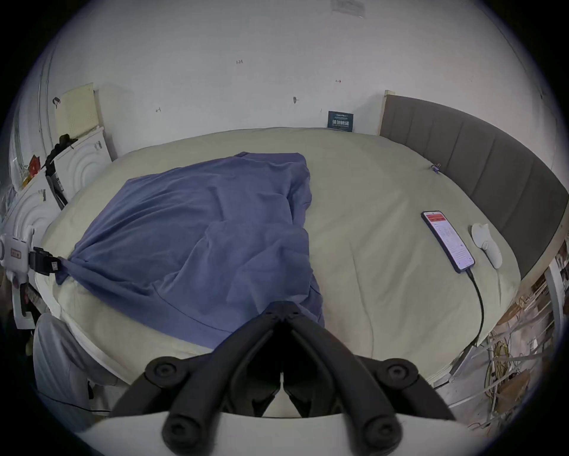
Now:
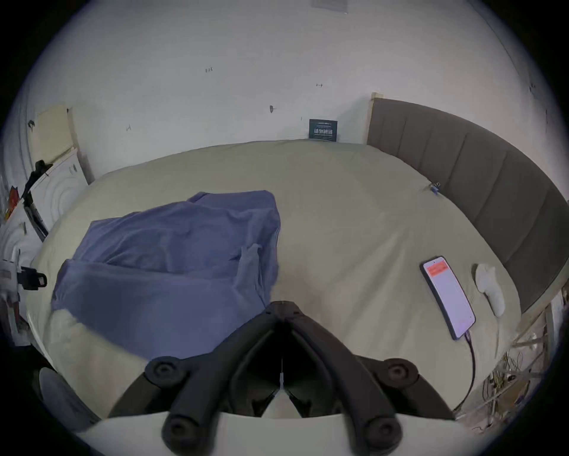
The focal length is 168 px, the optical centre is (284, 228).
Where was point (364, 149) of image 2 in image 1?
[376, 138]
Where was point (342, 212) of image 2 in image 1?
[358, 175]
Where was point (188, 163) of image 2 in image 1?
[219, 140]
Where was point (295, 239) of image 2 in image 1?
[323, 187]
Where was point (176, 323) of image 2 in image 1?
[230, 228]
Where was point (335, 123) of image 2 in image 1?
[351, 115]
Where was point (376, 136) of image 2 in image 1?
[388, 128]
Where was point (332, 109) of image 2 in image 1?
[348, 103]
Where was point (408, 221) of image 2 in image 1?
[412, 187]
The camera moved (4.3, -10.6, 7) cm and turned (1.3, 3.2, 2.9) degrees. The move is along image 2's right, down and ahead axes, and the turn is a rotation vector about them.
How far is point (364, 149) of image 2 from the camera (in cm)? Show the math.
Match in image 1: (376, 138)
Lens distortion: too large to triangulate
Depth by eye ≈ 71.6 cm
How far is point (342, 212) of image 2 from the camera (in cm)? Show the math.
Match in image 1: (358, 175)
Lens distortion: too large to triangulate
Depth by eye ≈ 34.5 cm
